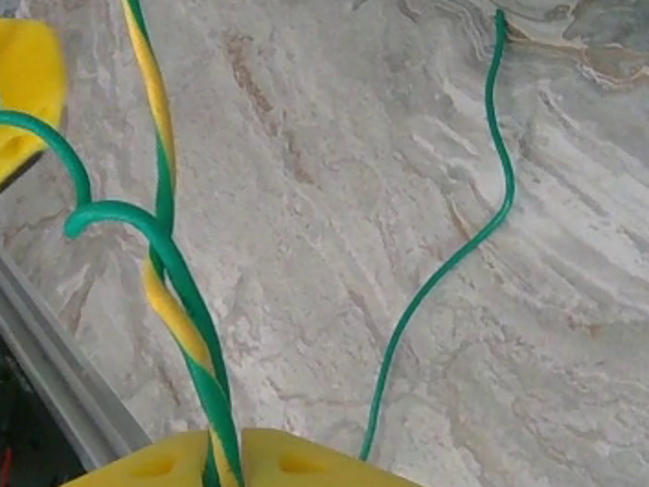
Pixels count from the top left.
range to the spot at pixel (x=583, y=324) - 10 in
distance the spot at pixel (x=151, y=430) to the spot at pixel (x=352, y=138) - 8 in
nearer to lens (the spot at pixel (x=151, y=430) / the spot at pixel (x=534, y=155)) - the spot at pixel (x=534, y=155)
the spot at pixel (x=559, y=353) z distance from camera - 10 in
the spot at pixel (x=530, y=201) distance from lens - 11 in
farther of the spot at pixel (x=506, y=256) and the spot at pixel (x=352, y=138) - the spot at pixel (x=352, y=138)
est. distance the spot at pixel (x=530, y=201) to the spot at pixel (x=506, y=256) - 1 in
